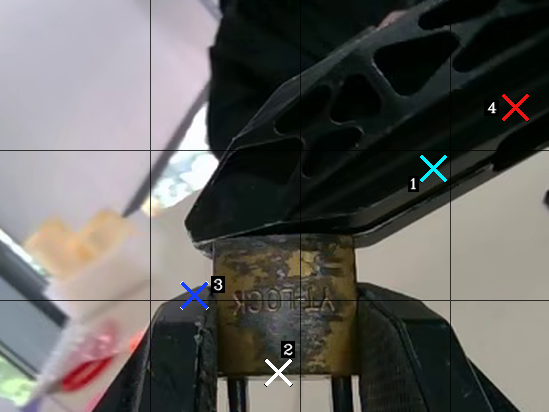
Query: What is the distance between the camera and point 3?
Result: 0.092 m
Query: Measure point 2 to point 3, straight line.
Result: 0.018 m
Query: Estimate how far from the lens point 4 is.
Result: 0.088 m
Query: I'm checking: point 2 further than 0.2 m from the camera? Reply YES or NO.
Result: NO
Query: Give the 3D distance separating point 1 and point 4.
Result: 0.014 m
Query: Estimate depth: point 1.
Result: 0.089 m
